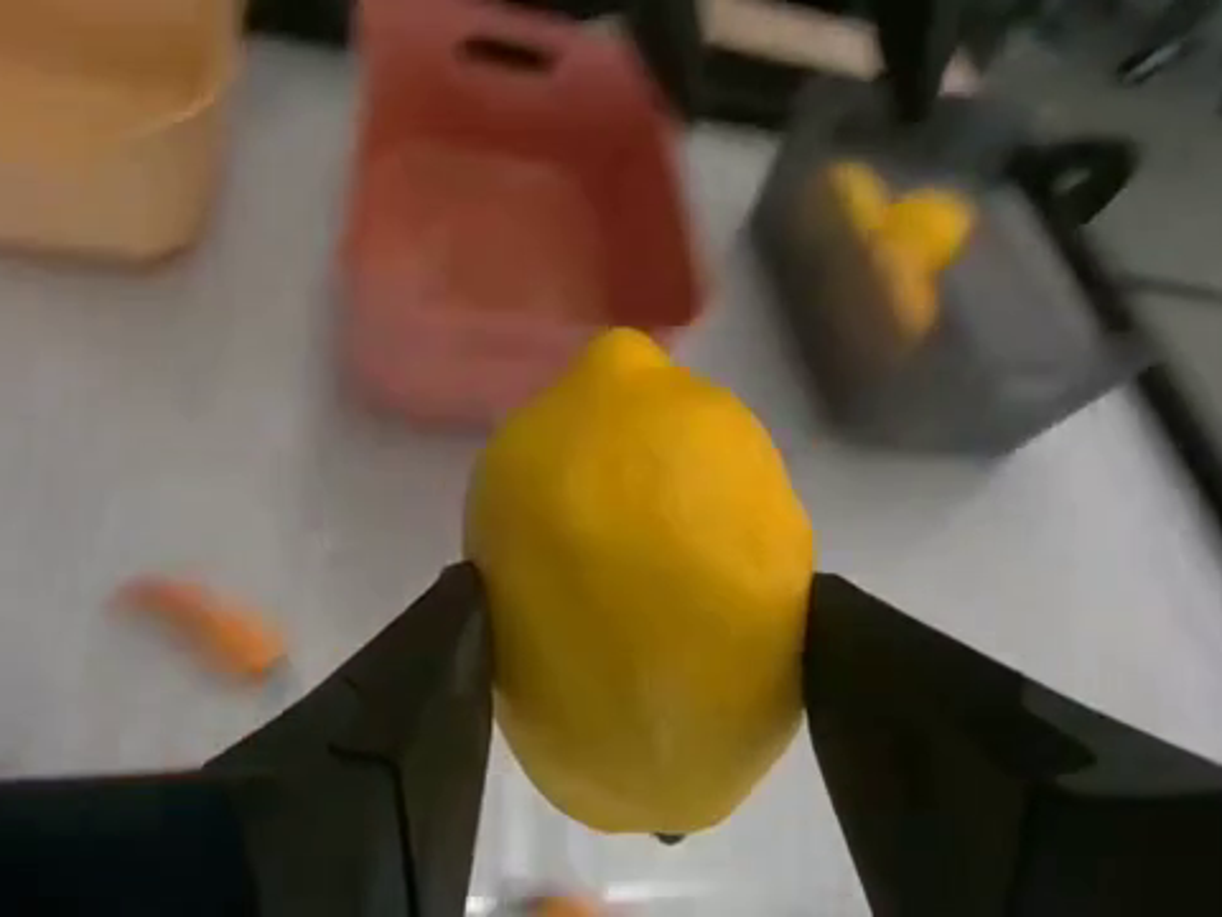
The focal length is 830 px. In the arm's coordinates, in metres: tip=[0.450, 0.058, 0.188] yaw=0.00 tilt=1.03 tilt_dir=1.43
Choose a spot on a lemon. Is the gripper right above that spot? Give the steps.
Lemon: pixel (640, 584)
Where the gripper would land: (648, 606)
Offset right in the image ≈ -0.008 m
Offset up in the image ≈ -0.008 m, after correcting for the viewing angle (in raw pixels, the point is above the landing spot)
Image right, in the arm's axes = (cos(yaw), sin(yaw)) = (cos(0.00), sin(0.00)) = (1.000, 0.000)
Image up, in the arm's axes = (-sin(yaw), cos(yaw)) = (0.000, 1.000)
Move = offset right × image right + offset up × image up = -0.008 × (1.000, 0.000) + (-0.008) × (0.000, 1.000) = (-0.008, -0.008) m
Goal = tip + move = (0.450, 0.058) + (-0.008, -0.008) = (0.442, 0.050) m
Length of the move = √((-0.008)² + (-0.008)²) = 0.011 m
Lined up (within 0.02 m)? 0.011 < 0.02, so yes
